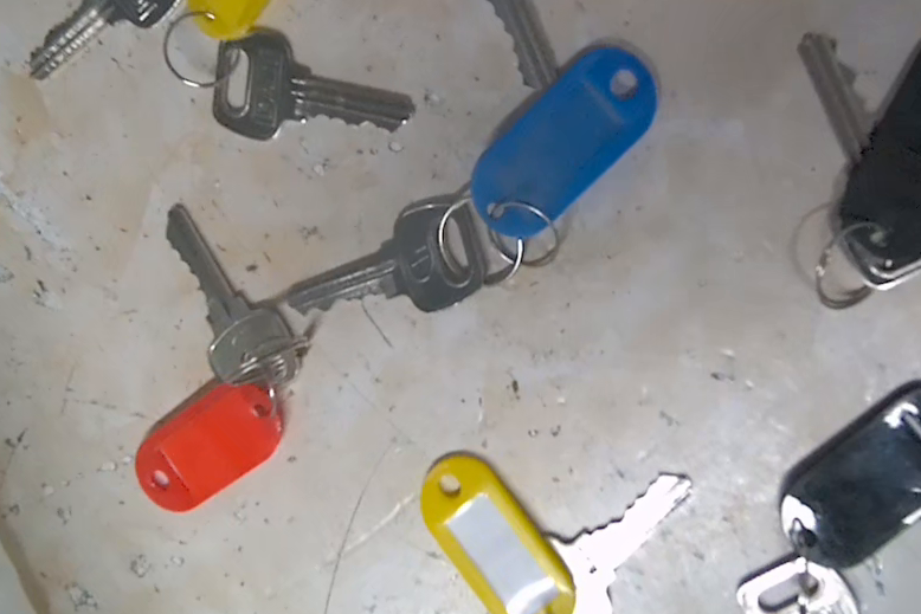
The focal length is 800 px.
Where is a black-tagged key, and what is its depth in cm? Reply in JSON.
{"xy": [887, 470], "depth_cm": 17.7}
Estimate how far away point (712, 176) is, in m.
0.180
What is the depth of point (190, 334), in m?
0.215
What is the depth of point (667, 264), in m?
0.184
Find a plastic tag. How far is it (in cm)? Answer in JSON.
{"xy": [572, 134], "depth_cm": 18.2}
